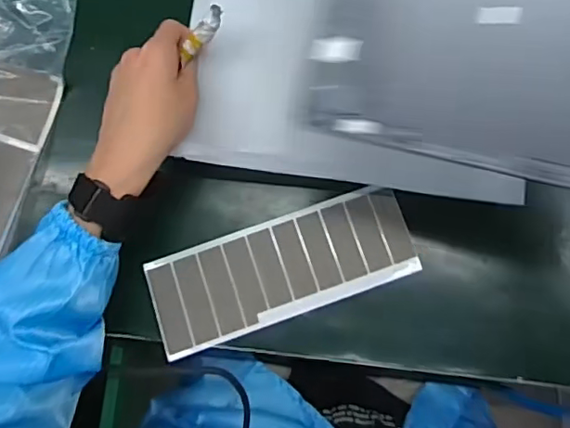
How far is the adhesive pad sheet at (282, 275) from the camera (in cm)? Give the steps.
Endpoints: (155, 315), (407, 226)
Physical size: about 22.3 cm
Size in the image = sqrt((407 - 155)^2 + (315 - 226)^2) = 267 px
Focal length: about 550 px
Distance = focal length * physical size / size in the image = 550 * 22.3 / 267 = 45.9 cm
